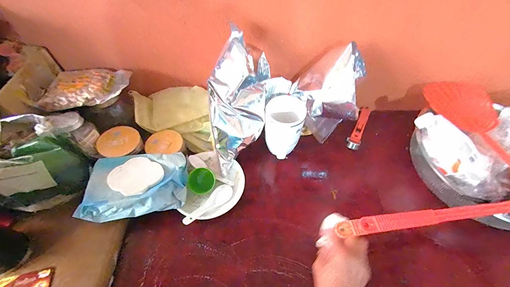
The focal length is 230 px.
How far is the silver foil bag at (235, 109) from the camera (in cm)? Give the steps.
Edges: (242, 31), (223, 175)
Actual size ≈ 31.4 cm
Size in the image = sqrt((242 - 223)^2 + (175 - 31)^2) = 145 px
Distance = focal length * actual size / size in the image = 230 * 31.4 / 145 = 49.8 cm
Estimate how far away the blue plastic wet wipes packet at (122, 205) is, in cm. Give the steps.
Edges: (76, 208), (186, 197)
Actual size ≈ 21.6 cm
Size in the image = sqrt((186 - 76)^2 + (208 - 197)^2) = 111 px
Distance = focal length * actual size / size in the image = 230 * 21.6 / 111 = 44.8 cm
